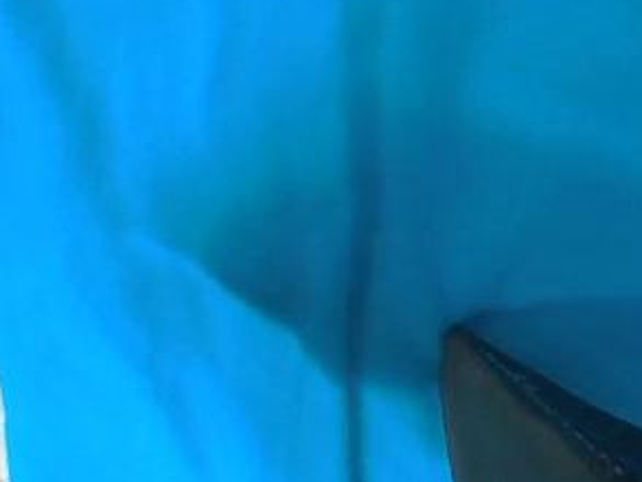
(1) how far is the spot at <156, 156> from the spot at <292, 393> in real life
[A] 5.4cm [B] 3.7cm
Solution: A
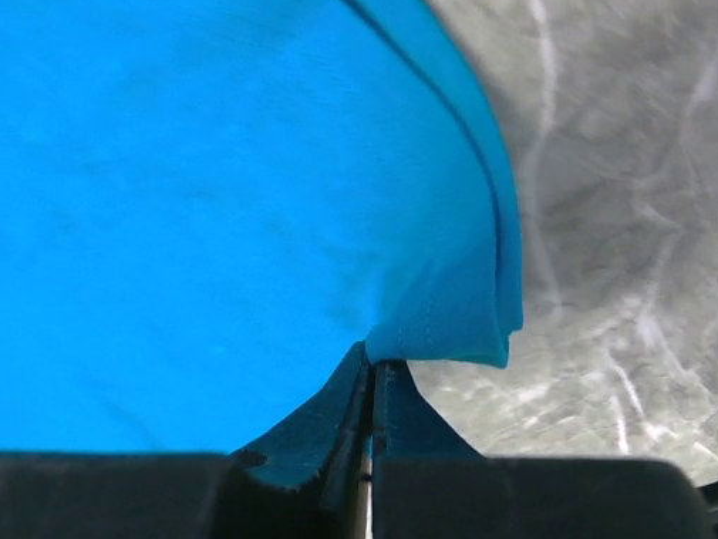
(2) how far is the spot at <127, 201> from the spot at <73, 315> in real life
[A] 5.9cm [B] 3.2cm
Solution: A
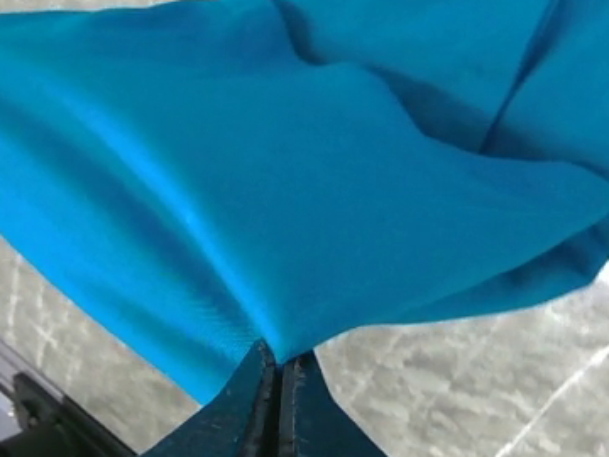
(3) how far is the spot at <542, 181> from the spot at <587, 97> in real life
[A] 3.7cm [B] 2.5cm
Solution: A
